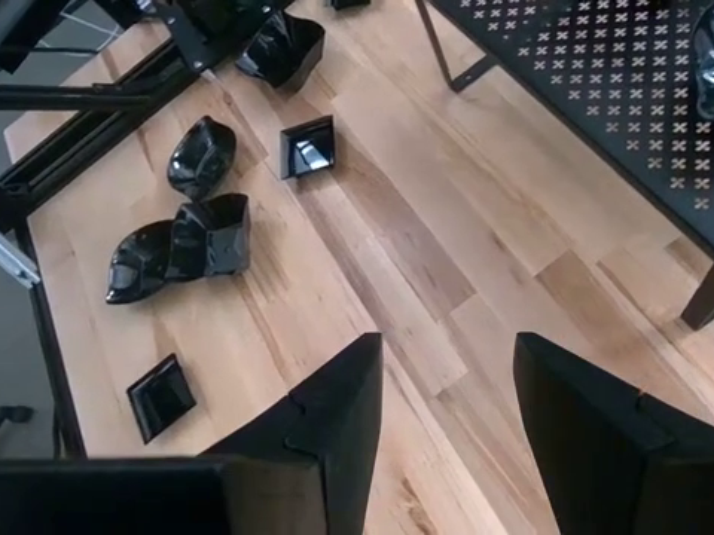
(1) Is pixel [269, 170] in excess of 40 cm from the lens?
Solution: yep
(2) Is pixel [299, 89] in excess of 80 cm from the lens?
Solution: nope
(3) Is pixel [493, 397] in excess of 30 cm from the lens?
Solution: yep
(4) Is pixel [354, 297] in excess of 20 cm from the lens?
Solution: yep
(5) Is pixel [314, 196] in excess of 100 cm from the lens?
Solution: nope
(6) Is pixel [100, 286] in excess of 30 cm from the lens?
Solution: yep
